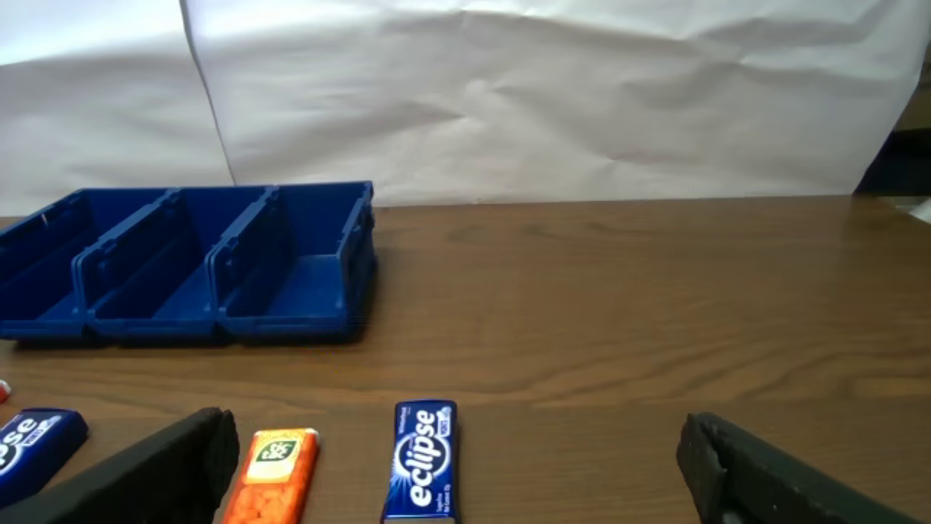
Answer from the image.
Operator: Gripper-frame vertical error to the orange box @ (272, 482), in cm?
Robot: You'd move 15.2 cm down.
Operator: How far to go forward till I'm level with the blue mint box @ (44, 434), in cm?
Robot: 12.1 cm ahead.
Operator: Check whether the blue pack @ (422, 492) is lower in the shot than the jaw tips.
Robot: Yes.
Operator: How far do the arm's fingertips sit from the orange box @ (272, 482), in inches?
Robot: Something like 8.2 in.
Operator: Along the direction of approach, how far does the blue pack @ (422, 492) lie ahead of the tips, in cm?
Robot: That'd be 8.6 cm.
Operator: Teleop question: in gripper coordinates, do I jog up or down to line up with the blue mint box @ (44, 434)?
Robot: It's down in the gripper's frame.
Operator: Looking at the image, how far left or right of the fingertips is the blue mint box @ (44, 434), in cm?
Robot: 24.9 cm left.
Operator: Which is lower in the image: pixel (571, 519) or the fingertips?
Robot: Pixel (571, 519) is lower in the image.
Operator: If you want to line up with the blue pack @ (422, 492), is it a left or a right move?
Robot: Left, judging by the image.
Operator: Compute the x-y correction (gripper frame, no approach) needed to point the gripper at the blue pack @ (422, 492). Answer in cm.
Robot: Move the gripper 2.3 cm left and 14.4 cm down.
